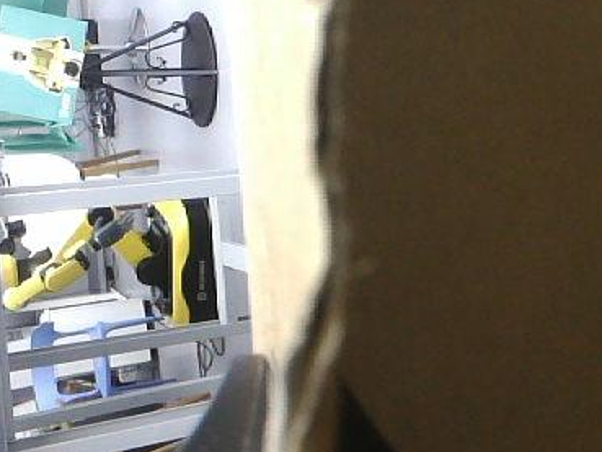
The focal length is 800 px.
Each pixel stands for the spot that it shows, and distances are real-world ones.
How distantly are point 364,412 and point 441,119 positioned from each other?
3.6 cm

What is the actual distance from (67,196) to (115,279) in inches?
71.25

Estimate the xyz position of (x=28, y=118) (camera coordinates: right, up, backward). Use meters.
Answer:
(-1.034, 0.410, -3.031)

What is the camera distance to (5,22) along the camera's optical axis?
2.936 m

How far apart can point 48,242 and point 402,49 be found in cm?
336.5

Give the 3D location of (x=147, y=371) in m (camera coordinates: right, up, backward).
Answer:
(-0.699, -0.662, -3.679)

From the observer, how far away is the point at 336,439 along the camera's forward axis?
0.299ft

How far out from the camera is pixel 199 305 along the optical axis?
335.6 centimetres

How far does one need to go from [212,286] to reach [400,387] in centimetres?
330.0

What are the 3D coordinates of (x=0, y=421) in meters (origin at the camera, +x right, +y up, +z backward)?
(-0.663, -0.432, -1.788)

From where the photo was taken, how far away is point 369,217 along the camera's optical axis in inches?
3.63

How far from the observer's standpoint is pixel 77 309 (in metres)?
3.450

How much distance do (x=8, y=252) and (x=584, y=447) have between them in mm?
3367

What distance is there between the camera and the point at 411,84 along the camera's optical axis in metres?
0.090

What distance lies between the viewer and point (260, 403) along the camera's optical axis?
0.328ft

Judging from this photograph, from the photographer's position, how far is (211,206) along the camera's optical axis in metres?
3.277

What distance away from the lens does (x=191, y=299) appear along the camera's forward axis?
3334 mm
